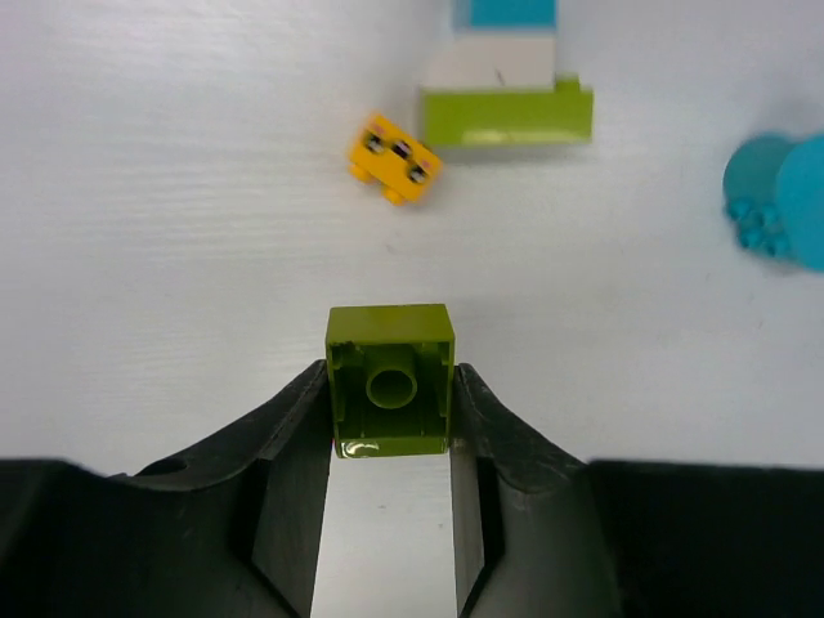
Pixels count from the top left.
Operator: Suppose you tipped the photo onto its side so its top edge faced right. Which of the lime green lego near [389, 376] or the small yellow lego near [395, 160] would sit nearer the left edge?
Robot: the lime green lego
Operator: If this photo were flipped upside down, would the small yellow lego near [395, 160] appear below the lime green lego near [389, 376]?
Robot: yes
